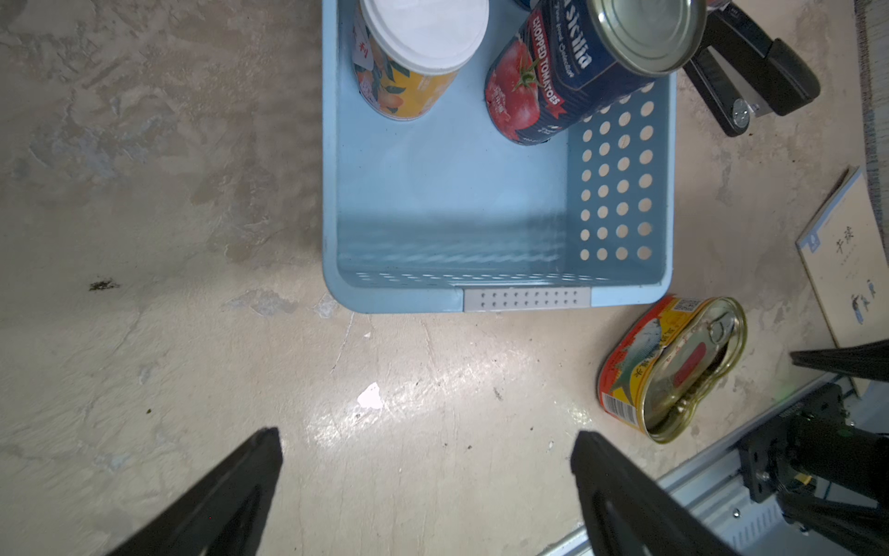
**Question:** Quick sanity check: is the light blue basket near (467, 221) closer than 2.9 in to the end effector tips? True or false?
**Answer:** False

